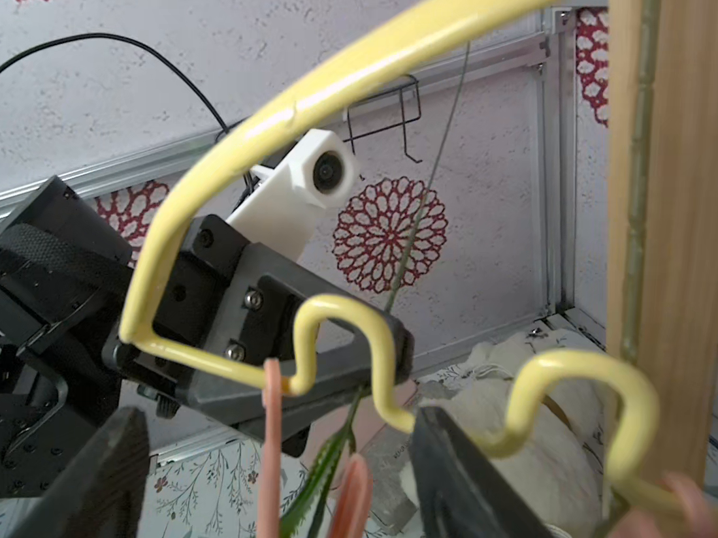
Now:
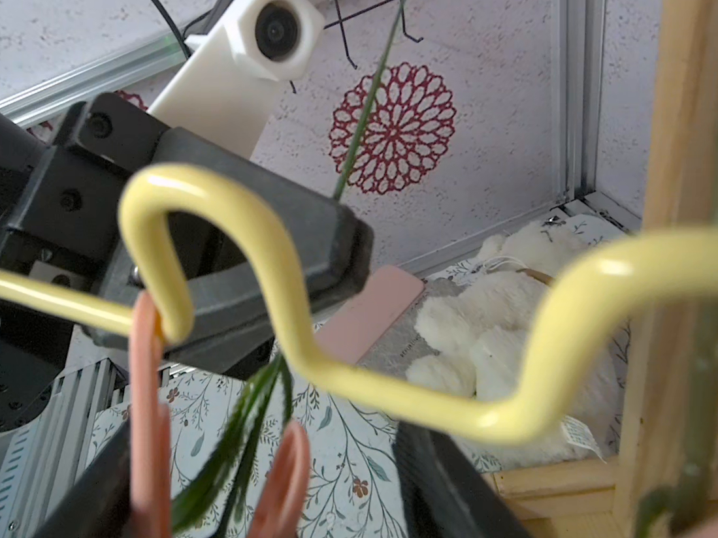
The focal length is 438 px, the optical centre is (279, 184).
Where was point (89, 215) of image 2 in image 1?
[187, 304]
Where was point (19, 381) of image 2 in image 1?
[72, 447]
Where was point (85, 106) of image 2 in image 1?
[196, 222]
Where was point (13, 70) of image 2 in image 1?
[59, 154]
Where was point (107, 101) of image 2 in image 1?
[212, 221]
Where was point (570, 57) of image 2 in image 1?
[548, 184]
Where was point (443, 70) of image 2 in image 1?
[437, 186]
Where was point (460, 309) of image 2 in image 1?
[453, 412]
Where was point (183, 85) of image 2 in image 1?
[254, 207]
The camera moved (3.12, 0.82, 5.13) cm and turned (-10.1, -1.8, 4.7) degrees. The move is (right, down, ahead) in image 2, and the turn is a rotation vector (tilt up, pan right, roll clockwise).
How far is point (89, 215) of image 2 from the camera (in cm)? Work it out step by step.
In image 1: (187, 304)
Lens distortion: small, but non-square pixels can throw off triangulation
Estimated depth ~ 13.8 cm
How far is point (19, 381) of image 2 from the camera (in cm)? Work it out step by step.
In image 1: (72, 447)
Lens distortion: small, but non-square pixels can throw off triangulation
Estimated depth ~ 20.3 cm
